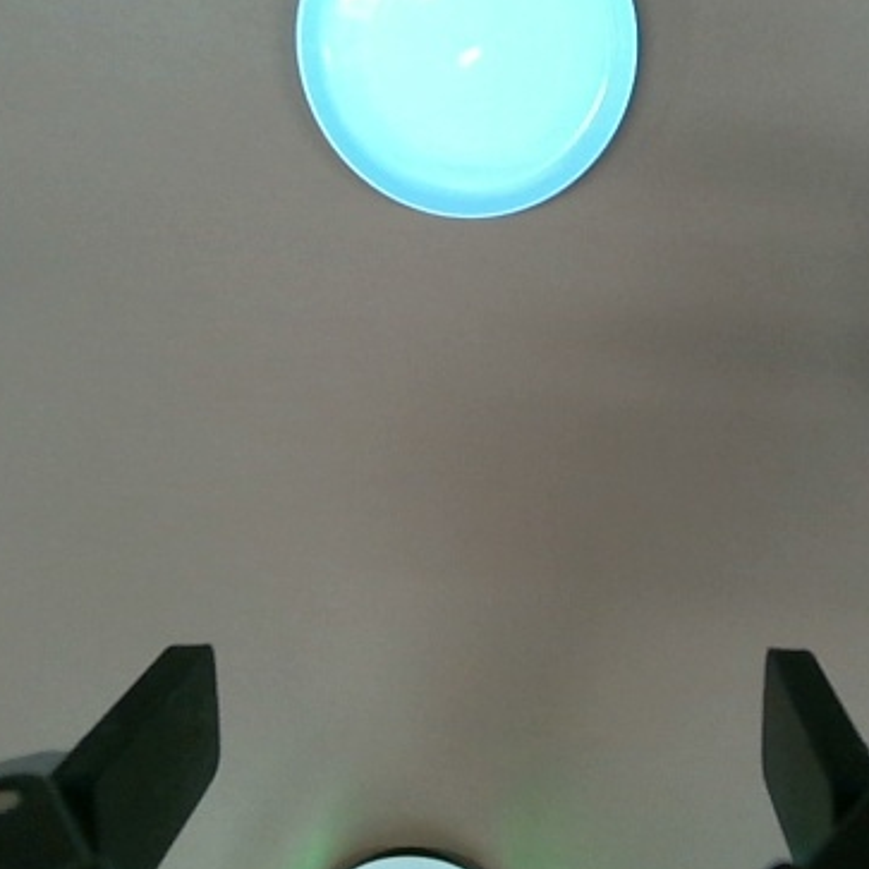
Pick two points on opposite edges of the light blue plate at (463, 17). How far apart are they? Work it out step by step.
Actual span ≈ 18.4 cm
Edges: (298, 39), (635, 39)
Span in the image = 635 − 298 = 337 px
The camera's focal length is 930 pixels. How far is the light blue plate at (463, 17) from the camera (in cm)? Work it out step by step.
Depth = focal length × actual span / span in the image = 930 × 18.4 / 337 = 50.8 cm
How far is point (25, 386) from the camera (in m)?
0.58
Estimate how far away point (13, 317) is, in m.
0.56
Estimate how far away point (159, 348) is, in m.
0.57
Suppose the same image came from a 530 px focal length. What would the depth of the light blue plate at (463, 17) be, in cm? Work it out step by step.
Depth = focal length × actual span / span in the image = 530 × 18.4 / 337 = 28.9 cm
